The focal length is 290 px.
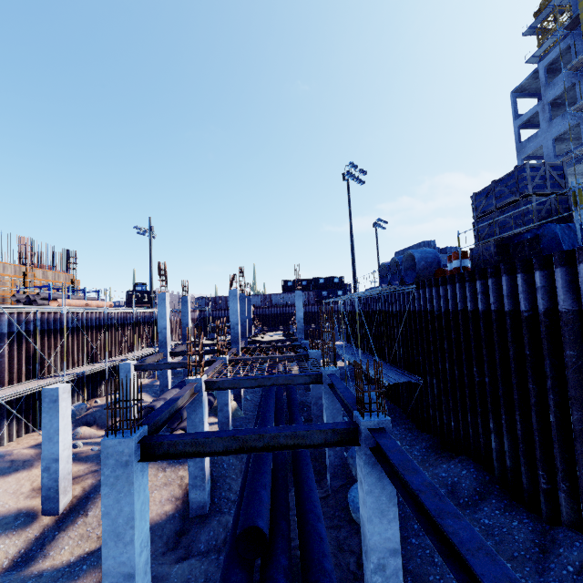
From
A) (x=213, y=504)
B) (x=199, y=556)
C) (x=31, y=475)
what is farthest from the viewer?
(x=31, y=475)

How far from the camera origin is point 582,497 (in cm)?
591

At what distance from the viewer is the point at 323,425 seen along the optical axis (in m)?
6.01

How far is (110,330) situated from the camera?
78.6 feet

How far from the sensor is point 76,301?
21.8 meters

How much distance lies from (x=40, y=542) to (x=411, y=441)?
13.4 metres

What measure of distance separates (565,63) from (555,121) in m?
7.50

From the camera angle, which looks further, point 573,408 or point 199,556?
point 199,556

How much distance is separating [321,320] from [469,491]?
671cm

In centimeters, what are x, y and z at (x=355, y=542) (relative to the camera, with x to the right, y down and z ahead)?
(175, 683, 793)

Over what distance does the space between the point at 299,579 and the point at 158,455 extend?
4.86m

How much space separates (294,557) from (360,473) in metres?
3.93

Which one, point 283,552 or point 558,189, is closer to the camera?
point 283,552

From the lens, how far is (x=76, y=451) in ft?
43.8

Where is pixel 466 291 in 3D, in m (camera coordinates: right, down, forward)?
(5.53, -0.01, 9.20)

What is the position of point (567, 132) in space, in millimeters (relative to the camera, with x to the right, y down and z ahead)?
(29239, -16811, 30828)

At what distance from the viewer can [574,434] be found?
6.01m

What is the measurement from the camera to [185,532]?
32.0 feet

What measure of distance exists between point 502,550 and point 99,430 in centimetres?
1920

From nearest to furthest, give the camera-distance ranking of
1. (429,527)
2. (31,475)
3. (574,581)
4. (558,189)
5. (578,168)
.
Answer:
(429,527), (574,581), (558,189), (31,475), (578,168)

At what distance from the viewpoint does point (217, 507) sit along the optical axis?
1048cm

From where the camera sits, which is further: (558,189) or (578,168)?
(578,168)

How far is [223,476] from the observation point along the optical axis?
12.1m
